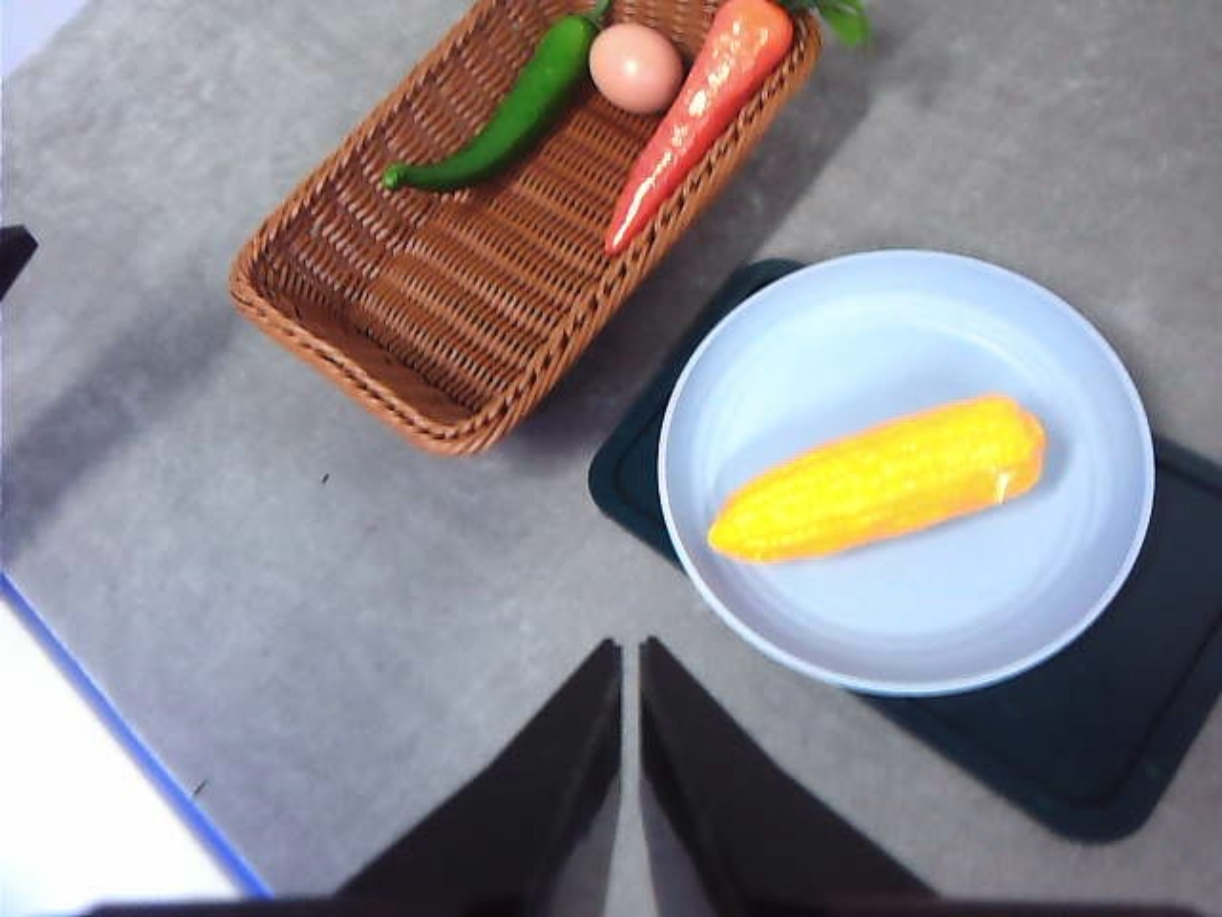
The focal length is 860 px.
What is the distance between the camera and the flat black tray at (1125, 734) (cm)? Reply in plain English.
Measured from the camera, the flat black tray at (1125, 734) is 32.8cm away.
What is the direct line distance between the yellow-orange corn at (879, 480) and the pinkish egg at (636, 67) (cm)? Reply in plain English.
A straight line from the yellow-orange corn at (879, 480) to the pinkish egg at (636, 67) would be 26.5cm long.
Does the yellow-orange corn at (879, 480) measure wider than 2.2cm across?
Yes.
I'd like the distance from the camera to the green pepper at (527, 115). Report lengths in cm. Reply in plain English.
Seen from the camera, the green pepper at (527, 115) lies at a depth of 48.4cm.
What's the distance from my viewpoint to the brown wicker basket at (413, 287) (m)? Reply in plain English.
From the viewpoint of this photo, the brown wicker basket at (413, 287) is 0.480m away.
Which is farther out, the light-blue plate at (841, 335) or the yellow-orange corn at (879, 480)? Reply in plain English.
Of the pair the light-blue plate at (841, 335) and the yellow-orange corn at (879, 480), the one farther out is the light-blue plate.
